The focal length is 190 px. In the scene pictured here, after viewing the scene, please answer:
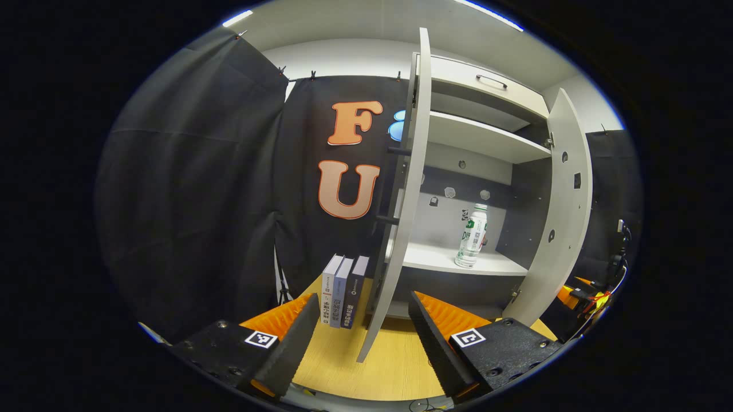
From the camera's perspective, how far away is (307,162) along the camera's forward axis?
36.88 inches

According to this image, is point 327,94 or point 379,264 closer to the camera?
point 379,264

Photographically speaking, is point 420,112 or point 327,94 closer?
point 420,112

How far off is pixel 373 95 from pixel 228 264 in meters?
1.26

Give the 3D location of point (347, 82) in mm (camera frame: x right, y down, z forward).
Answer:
(-114, -882, 879)

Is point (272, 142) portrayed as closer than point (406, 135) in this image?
No

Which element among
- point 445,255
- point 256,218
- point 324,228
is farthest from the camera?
point 324,228

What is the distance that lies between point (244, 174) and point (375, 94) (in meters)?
0.86

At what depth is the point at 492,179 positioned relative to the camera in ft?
2.10

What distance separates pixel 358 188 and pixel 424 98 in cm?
73.7

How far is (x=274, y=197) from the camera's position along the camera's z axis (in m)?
0.90

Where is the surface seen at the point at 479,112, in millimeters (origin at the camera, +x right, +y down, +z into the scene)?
(437, -422, 518)

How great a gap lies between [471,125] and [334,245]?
2.888 ft

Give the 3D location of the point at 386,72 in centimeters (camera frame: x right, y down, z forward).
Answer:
(12.5, -96.6, 84.7)

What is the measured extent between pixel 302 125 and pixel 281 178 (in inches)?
14.66

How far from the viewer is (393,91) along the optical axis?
854mm

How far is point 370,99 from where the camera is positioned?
87.2 cm

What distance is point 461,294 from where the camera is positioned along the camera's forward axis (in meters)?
0.55

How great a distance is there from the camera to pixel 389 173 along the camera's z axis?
0.88 m

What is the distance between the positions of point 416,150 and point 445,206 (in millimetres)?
570

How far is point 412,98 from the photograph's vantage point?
401 mm

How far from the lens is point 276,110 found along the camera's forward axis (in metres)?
0.79

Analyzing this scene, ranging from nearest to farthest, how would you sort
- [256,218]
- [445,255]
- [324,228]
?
[445,255] → [256,218] → [324,228]
